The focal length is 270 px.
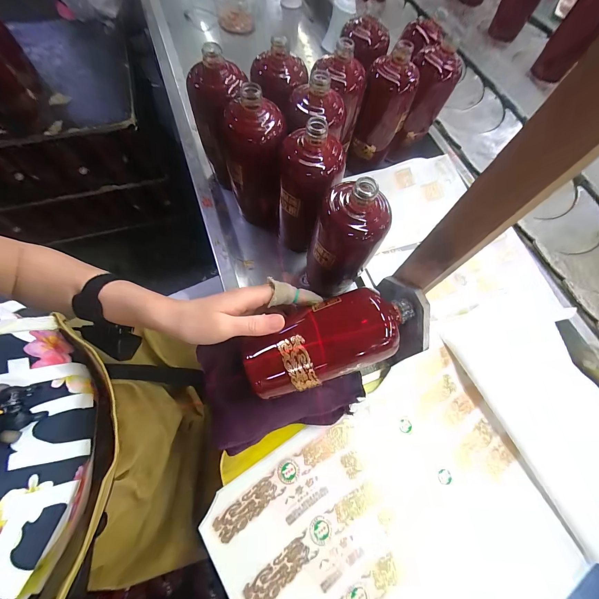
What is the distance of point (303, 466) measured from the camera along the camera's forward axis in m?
0.326

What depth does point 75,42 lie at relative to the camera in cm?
92.8

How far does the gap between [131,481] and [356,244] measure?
40.0cm

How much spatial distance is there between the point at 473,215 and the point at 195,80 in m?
0.378

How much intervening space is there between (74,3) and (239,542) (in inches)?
68.55

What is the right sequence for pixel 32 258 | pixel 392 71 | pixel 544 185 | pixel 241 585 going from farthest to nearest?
pixel 392 71 → pixel 32 258 → pixel 241 585 → pixel 544 185

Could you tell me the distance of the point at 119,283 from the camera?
0.308 meters

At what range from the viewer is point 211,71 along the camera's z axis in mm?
351

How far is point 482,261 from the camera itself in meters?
0.459

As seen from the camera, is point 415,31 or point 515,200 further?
point 415,31

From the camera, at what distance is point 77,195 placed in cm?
96.5

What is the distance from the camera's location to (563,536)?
0.313 meters

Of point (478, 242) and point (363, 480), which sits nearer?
point (478, 242)

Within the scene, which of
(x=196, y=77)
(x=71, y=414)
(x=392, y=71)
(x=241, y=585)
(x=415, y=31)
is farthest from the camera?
(x=415, y=31)

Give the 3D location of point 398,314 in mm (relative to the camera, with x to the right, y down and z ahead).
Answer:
(110, 17, 305)

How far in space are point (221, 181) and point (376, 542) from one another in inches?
22.00

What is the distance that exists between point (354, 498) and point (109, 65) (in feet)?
4.475

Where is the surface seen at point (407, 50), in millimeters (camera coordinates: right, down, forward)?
(153, -354, 389)

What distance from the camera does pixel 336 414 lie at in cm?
33.9

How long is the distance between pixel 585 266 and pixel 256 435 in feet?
1.919

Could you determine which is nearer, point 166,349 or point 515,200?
point 515,200

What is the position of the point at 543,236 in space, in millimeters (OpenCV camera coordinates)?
(425, -110, 478)

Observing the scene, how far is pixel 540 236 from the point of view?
477 mm
